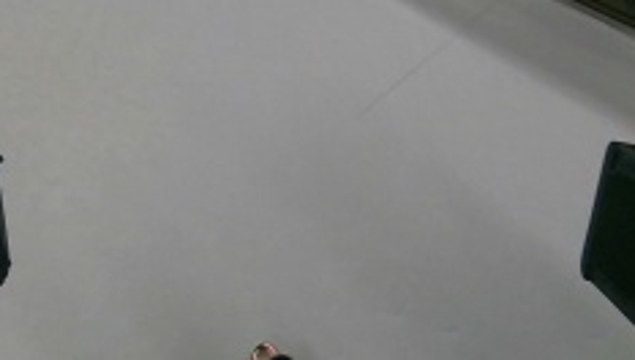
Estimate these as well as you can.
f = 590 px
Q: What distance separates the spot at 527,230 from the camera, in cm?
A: Around 17.8 cm
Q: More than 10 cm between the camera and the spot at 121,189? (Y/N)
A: Y
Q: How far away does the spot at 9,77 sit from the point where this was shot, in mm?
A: Around 216 mm
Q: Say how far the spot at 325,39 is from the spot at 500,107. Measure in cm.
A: Around 6.7 cm
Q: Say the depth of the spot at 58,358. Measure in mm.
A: Around 155 mm
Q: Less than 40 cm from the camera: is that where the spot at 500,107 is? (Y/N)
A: Y
